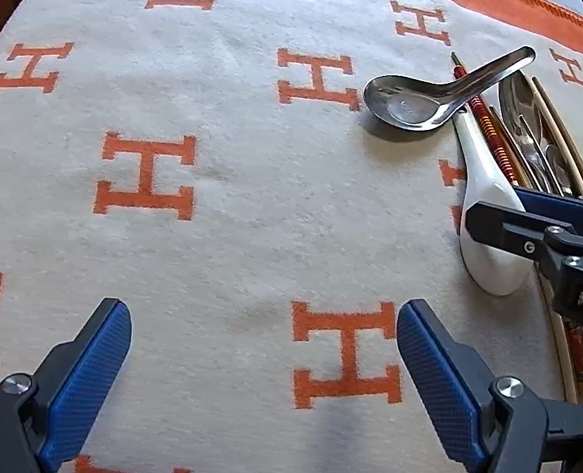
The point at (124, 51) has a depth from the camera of 0.199 m.
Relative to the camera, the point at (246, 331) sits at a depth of 0.154 m.
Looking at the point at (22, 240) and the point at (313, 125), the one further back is the point at (313, 125).
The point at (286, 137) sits 0.193 m from the camera.
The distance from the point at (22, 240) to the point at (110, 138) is 0.066 m.
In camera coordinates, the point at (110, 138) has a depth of 0.176 m.
